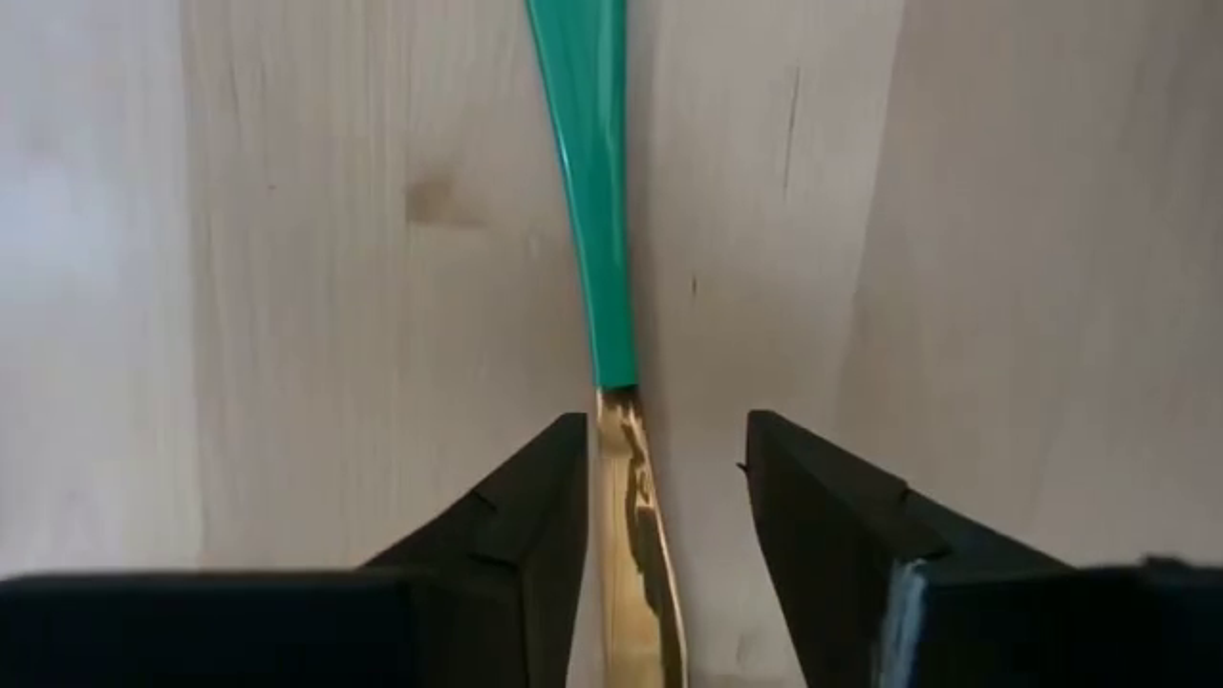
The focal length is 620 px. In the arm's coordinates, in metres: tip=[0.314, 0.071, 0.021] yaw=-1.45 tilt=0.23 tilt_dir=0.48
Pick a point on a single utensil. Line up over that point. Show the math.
Single utensil: at (597, 228)
Spot straight below the gripper: (669, 410)
Offset right in the picture ~ -0.016 m
Offset up in the picture ~ 0.038 m
Picture right, in the arm's axes = (cos(yaw), sin(yaw)) = (cos(-1.45), sin(-1.45)) = (0.121, -0.993)
Picture up, in the arm's axes = (-sin(yaw), cos(yaw)) = (0.993, 0.121)
Move = offset right * picture right + offset up * picture up = -0.016 * (0.121, -0.993) + 0.038 * (0.993, 0.121) = (0.036, 0.020) m
Target = tip + move = (0.314, 0.071) + (0.036, 0.020) = (0.350, 0.091) m
Distance to move = sqrt(0.036**2 + 0.020**2) = 0.041 m
Lined up before moving (within 0.02 m)? 0.041 >= 0.02, so no
